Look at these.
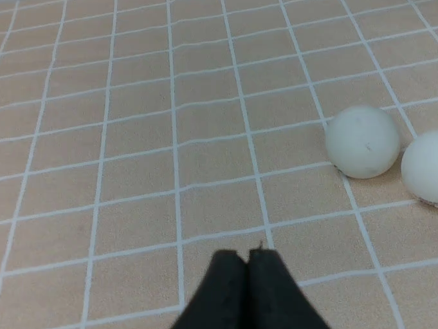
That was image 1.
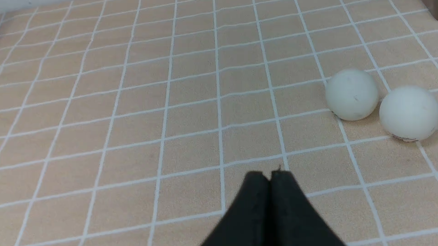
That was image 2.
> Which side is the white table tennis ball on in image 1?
right
